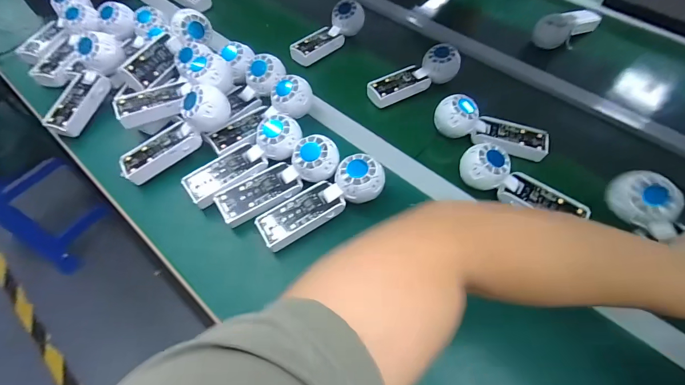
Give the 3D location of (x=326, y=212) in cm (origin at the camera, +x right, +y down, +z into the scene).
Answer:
(-2.0, 2.5, 40.7)

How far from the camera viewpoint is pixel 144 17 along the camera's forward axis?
0.583 metres

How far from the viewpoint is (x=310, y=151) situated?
0.428 metres

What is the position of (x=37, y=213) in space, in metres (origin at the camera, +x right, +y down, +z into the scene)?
(-1.077, 0.076, 1.151)

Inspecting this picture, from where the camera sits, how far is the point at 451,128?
0.491 meters

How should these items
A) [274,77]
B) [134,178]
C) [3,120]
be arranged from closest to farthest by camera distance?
[134,178] → [274,77] → [3,120]

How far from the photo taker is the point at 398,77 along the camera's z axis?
1.844 feet

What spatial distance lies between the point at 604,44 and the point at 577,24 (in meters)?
0.654

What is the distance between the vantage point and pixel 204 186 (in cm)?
43.2

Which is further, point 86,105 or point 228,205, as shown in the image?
point 86,105

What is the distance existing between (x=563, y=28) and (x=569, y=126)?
22.1 centimetres

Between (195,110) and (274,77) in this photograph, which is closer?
(195,110)

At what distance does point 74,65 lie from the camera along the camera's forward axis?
22.12 inches

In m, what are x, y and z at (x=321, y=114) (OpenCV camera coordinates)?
(-0.035, -0.127, 0.530)

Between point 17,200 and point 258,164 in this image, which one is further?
point 17,200

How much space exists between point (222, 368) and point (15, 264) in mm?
1511

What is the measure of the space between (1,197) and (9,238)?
15.1 cm

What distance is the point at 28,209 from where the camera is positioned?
3.733ft

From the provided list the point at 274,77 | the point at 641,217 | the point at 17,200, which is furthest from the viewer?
the point at 17,200

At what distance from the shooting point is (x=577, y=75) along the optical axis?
1226mm

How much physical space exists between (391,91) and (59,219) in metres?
1.297

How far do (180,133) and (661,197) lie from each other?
608mm

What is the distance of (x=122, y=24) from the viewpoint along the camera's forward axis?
58.7 cm
